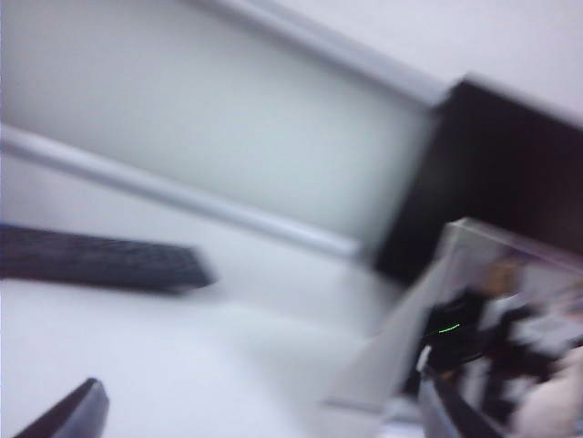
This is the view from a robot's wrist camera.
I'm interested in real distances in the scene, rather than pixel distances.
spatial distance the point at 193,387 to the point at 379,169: 44 cm
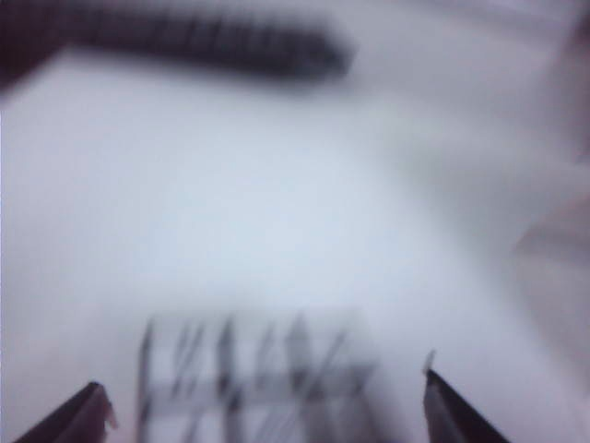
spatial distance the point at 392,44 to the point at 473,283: 29 cm
